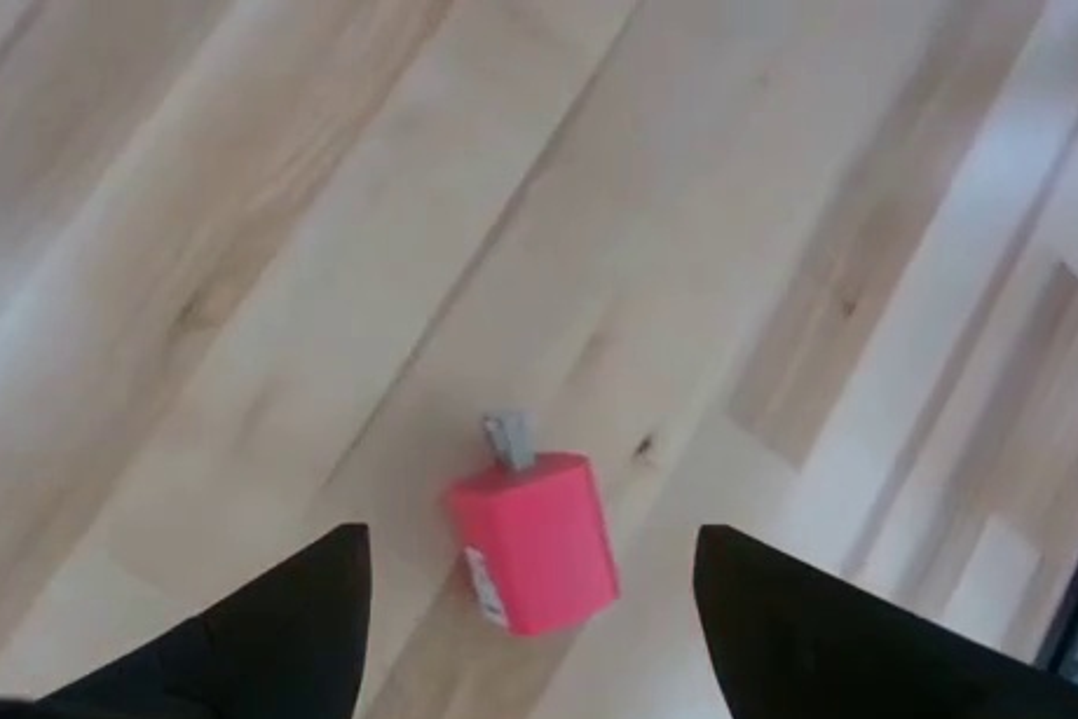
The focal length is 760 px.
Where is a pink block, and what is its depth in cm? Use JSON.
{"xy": [533, 539], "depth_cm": 18.9}
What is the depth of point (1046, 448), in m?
0.295
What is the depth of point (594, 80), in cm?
22.5
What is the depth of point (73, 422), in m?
0.183
